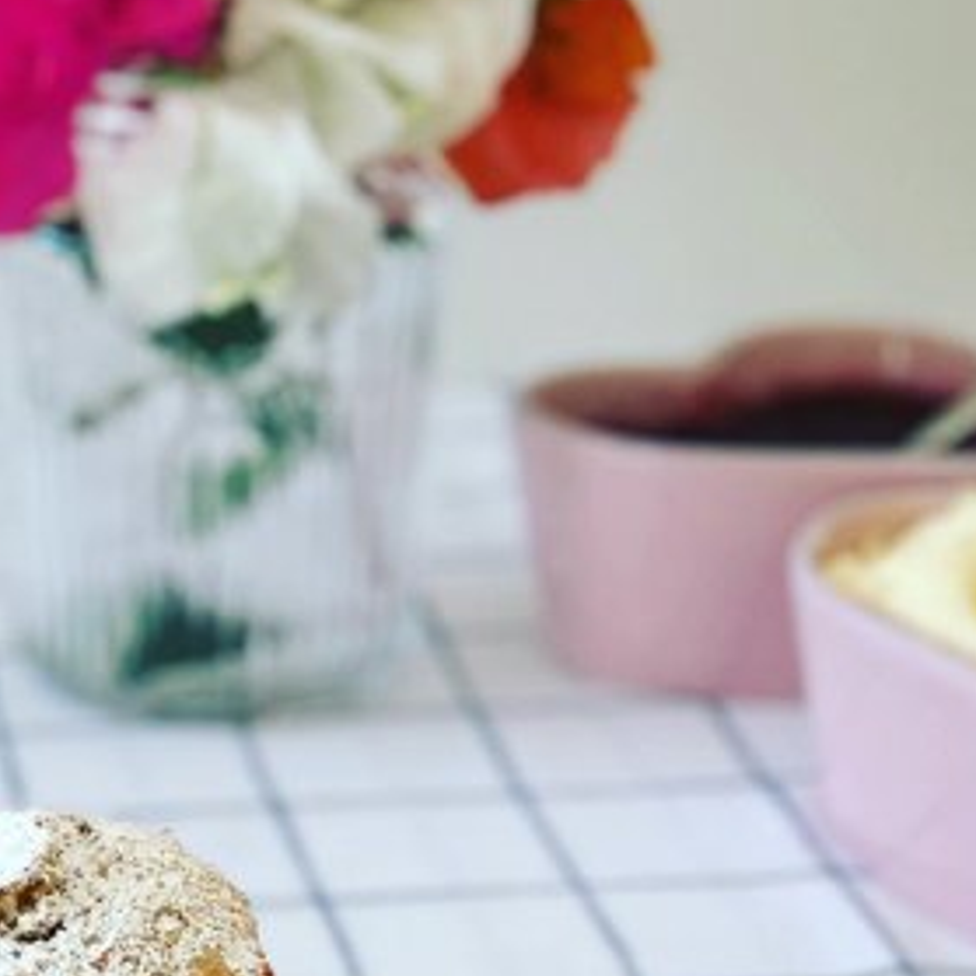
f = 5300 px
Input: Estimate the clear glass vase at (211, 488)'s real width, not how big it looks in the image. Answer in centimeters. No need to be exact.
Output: 8 cm
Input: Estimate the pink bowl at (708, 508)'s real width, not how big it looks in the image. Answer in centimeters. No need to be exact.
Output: 9 cm
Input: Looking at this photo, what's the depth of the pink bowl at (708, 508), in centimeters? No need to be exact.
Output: 93 cm
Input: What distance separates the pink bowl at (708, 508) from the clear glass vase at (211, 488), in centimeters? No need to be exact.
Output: 9 cm
